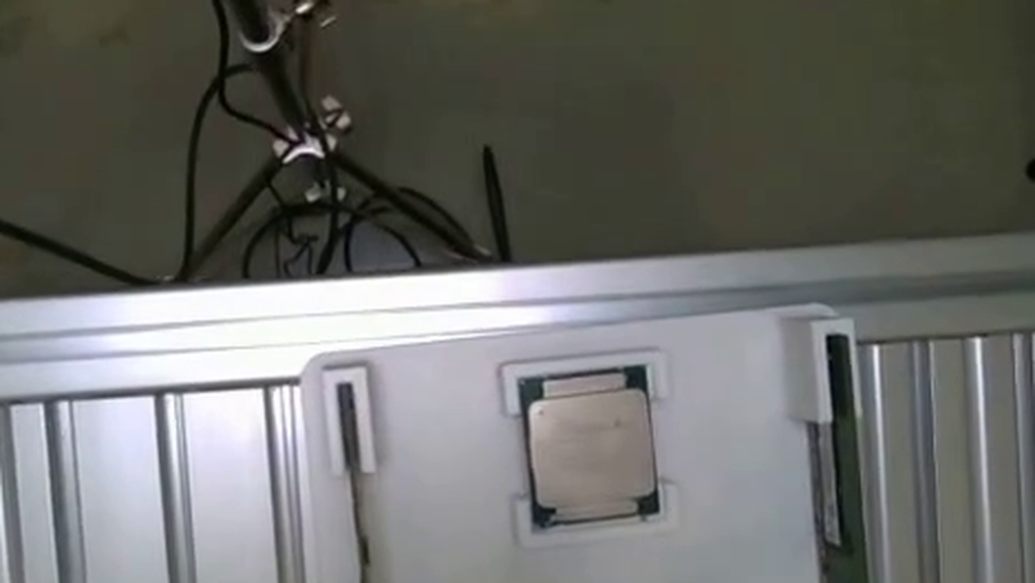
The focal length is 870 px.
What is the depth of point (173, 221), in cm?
114.3
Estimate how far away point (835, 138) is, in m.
1.188
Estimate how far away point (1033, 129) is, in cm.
120.5
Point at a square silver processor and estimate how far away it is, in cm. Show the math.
Location: (592, 440)
Edge pixels: (530, 459), (654, 451)
Apparent size = sqrt((654 - 530)^2 + (459 - 451)^2) = 124 px
Actual size: about 4.2 cm
Depth = focal length * actual size / apparent size = 870 * 4.2 / 124 = 29.5 cm
